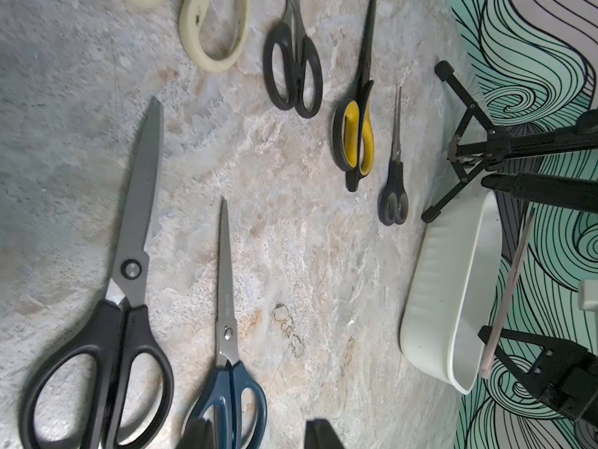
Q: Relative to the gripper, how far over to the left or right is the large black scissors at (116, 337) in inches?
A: 2.7 inches to the left
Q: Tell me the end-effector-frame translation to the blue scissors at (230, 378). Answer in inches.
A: 0.7 inches to the left / 2.7 inches down / 3.4 inches forward
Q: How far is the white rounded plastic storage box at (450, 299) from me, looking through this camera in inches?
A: 14.3 inches
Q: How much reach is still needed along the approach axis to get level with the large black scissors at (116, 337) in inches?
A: 2.1 inches
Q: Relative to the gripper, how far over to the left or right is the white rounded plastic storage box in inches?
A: 9.0 inches to the right
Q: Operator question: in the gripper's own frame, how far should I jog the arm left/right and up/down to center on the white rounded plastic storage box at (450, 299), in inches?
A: 9.0 inches to the right / 4.4 inches down
